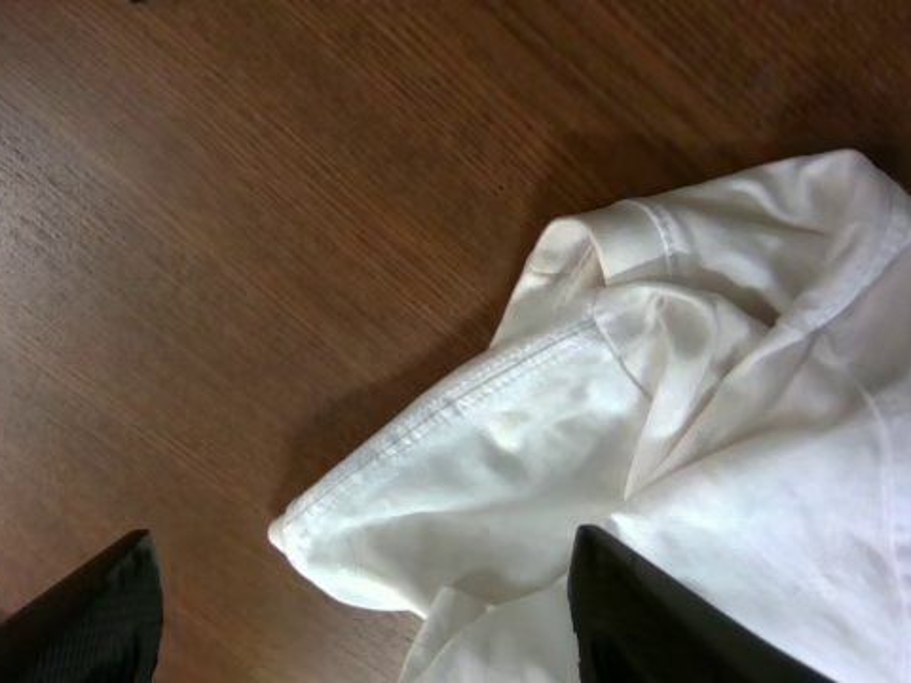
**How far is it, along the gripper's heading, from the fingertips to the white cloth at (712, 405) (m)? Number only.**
0.075

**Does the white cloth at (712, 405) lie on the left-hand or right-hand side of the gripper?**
right

